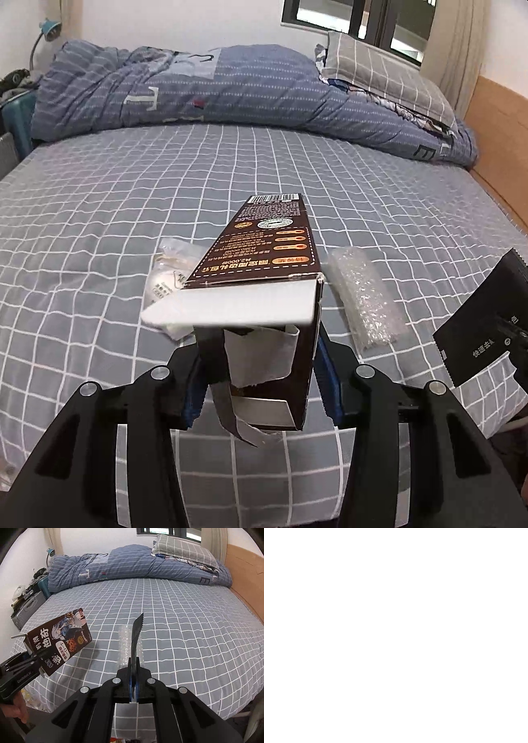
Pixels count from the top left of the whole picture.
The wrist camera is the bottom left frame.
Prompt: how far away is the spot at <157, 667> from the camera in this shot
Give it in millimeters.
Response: 258 mm

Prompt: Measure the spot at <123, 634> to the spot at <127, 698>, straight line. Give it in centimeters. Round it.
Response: 24 cm

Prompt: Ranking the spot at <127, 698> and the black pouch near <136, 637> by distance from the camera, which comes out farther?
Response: the black pouch near <136, 637>

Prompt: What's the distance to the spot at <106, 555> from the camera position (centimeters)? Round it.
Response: 67 cm

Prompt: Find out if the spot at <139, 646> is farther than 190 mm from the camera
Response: yes

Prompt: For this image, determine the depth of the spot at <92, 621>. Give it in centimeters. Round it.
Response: 41 cm

